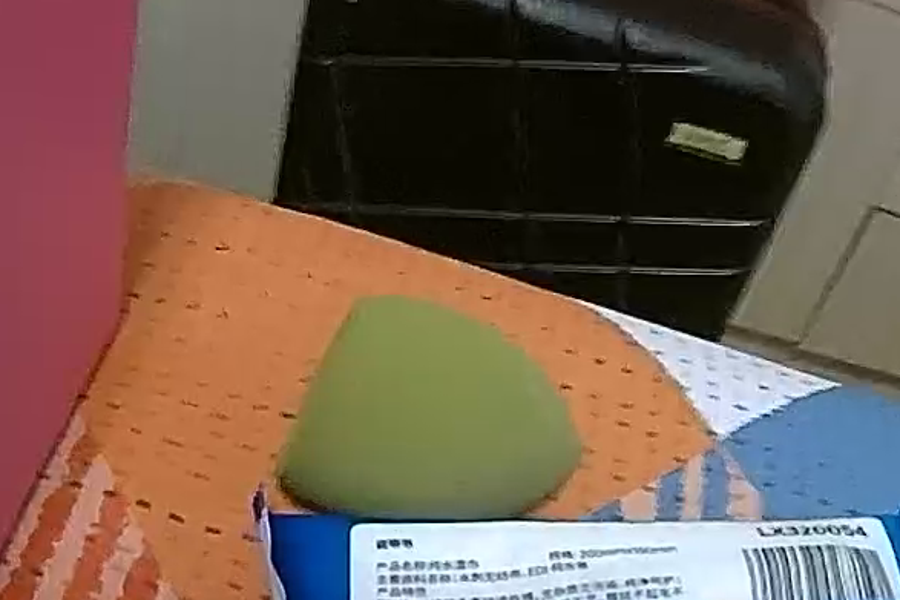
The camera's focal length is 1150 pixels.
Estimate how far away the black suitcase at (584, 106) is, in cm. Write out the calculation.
Real size ≈ 33.9 cm
Opposite edges: (306, 20), (798, 173)
Apparent size = √((798 - 306)² + (173 - 20)²) = 515 px
Distance = focal length × real size / apparent size = 1150 × 33.9 / 515 = 75.7 cm
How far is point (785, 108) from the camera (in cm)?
70.7
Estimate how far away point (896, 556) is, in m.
0.169
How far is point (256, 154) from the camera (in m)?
1.021
